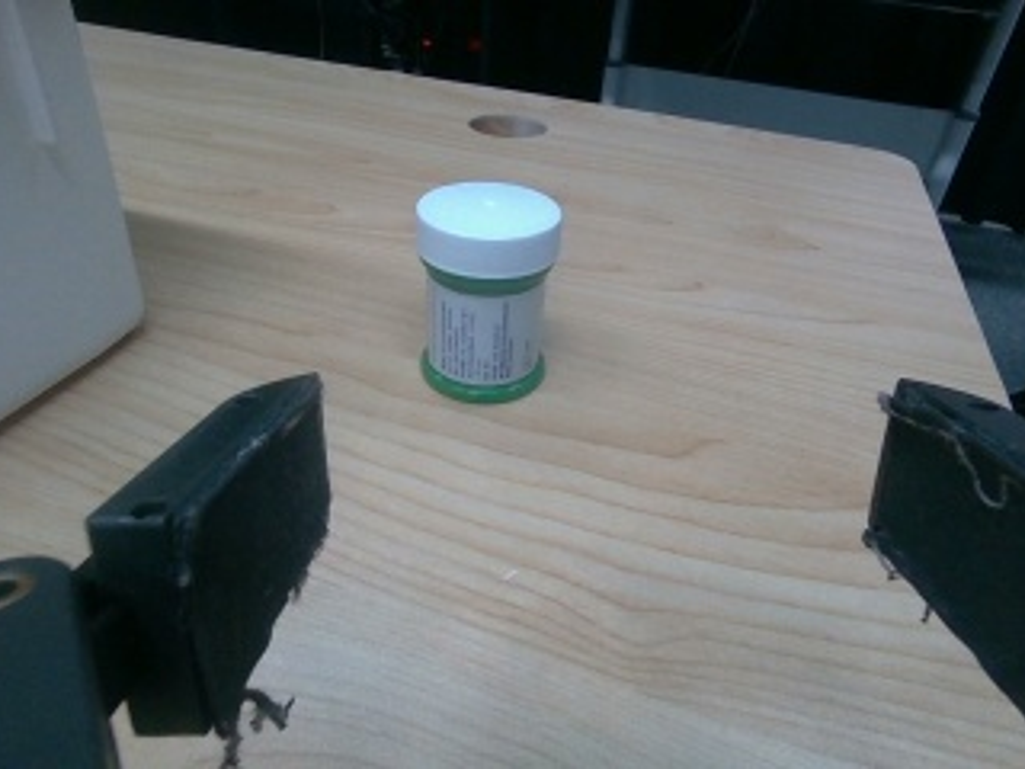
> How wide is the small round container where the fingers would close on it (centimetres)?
3.2
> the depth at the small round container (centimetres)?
19.2
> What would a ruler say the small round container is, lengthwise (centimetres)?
6.5
